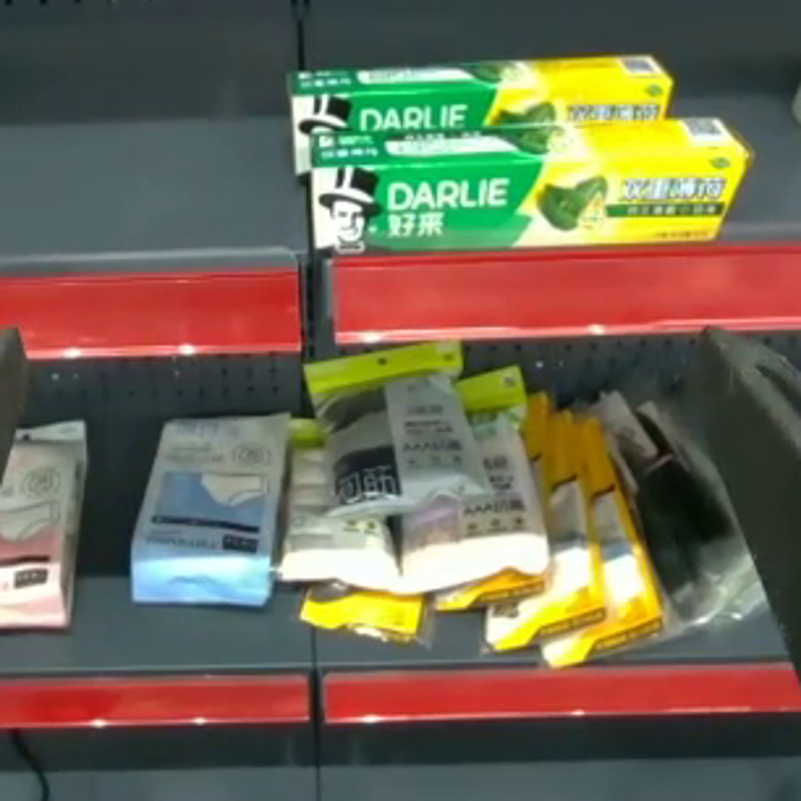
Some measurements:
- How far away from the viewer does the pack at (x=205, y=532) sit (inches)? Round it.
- That's 30 in.
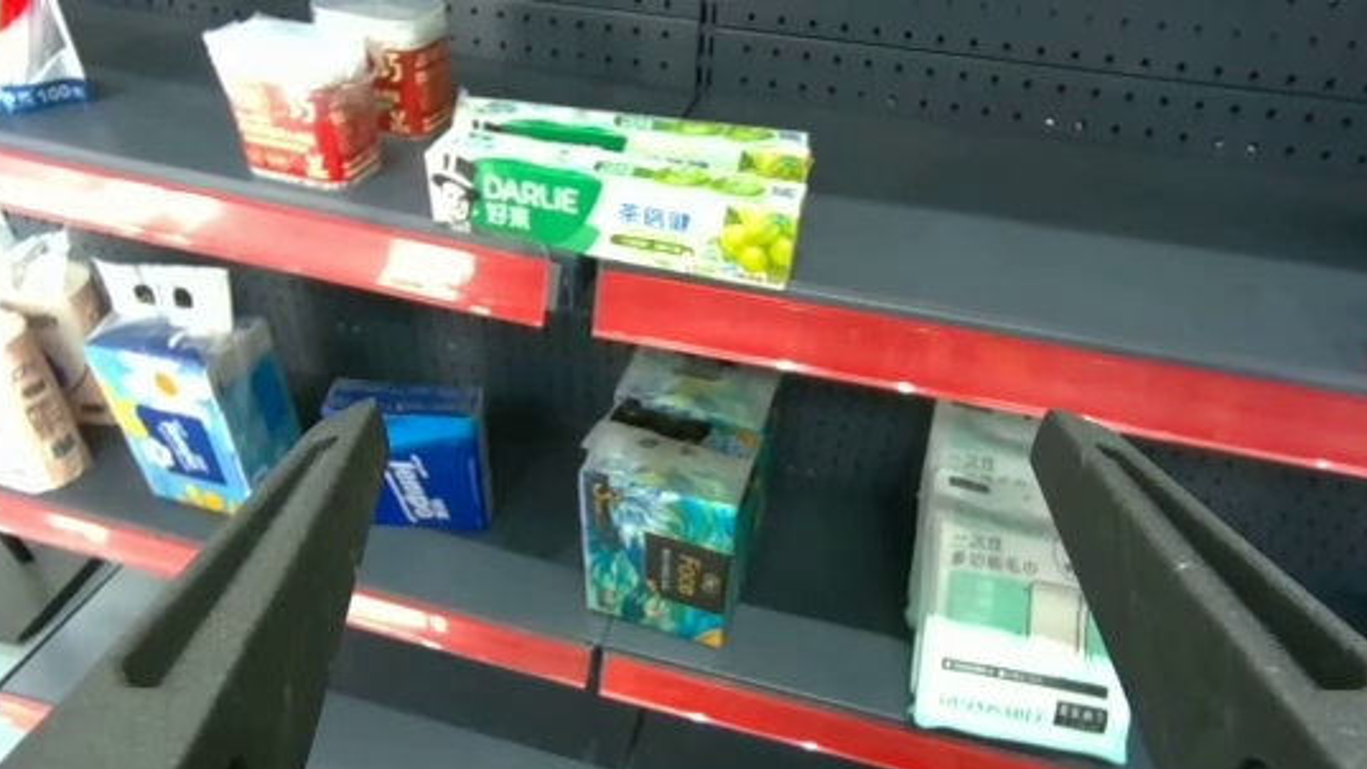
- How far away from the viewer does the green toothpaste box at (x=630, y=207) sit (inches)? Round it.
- That's 19 in.
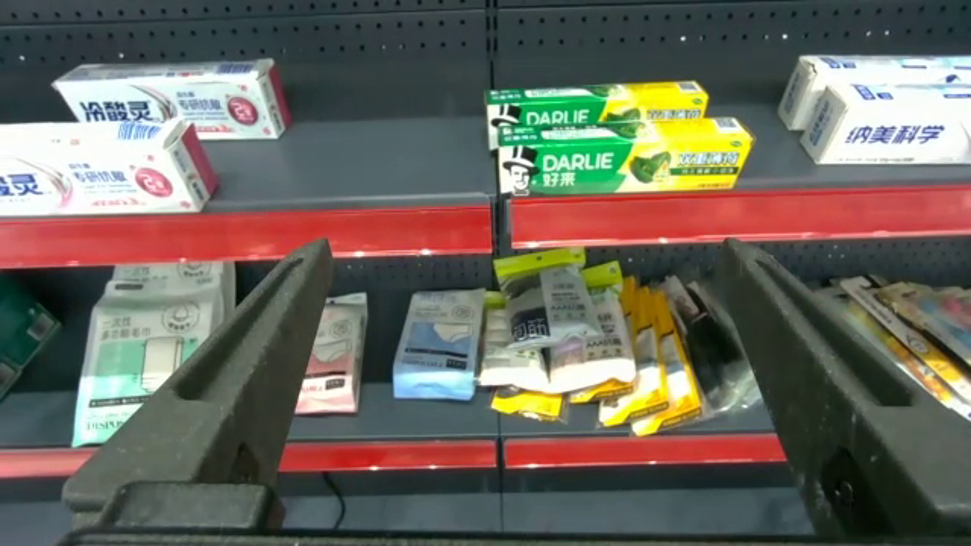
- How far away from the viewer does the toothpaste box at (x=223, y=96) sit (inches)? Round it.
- That's 18 in.
